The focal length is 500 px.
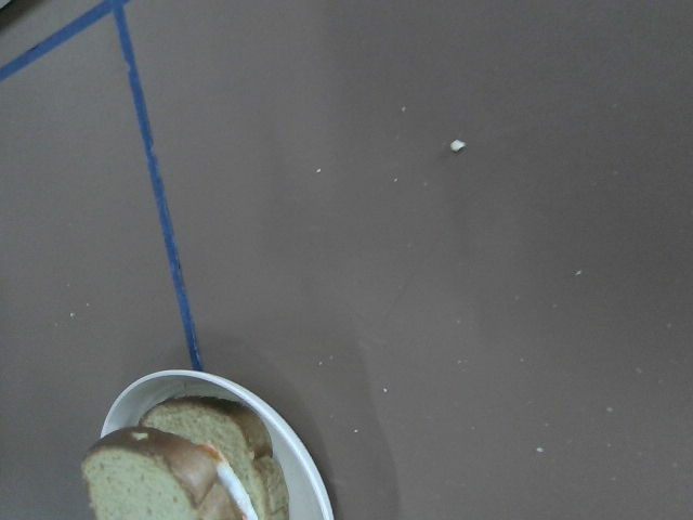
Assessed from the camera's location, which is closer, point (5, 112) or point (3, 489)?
point (5, 112)

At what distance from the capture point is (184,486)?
27.6 centimetres

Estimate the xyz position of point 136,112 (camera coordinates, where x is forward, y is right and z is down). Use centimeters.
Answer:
(35.1, -14.8, -10.2)

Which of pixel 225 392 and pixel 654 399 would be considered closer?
pixel 654 399

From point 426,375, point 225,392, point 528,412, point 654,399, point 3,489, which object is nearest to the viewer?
point 654,399

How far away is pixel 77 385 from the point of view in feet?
1.382

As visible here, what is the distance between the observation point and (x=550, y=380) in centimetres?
25.4

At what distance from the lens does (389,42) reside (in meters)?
0.266

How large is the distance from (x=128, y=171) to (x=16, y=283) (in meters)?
0.176

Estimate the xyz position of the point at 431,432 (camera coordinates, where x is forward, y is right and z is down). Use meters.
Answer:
(0.286, 0.048, 0.100)

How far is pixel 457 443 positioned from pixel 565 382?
0.069 m

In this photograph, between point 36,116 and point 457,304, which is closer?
point 457,304

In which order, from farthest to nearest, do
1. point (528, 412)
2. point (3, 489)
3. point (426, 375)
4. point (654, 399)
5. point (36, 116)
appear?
point (3, 489), point (36, 116), point (426, 375), point (528, 412), point (654, 399)

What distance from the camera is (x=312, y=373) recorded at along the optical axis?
0.316 metres

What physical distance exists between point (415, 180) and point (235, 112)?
0.126 metres

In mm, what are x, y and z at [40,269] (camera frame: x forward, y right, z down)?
(423, -260, 9)

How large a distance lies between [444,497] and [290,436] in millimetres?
96

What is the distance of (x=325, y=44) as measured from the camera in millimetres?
282

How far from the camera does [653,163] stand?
222 mm

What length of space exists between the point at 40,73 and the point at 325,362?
318 mm

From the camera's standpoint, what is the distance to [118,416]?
0.363m

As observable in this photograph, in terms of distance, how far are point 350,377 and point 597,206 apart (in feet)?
0.544

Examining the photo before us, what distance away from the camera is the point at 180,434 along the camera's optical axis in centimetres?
33.8
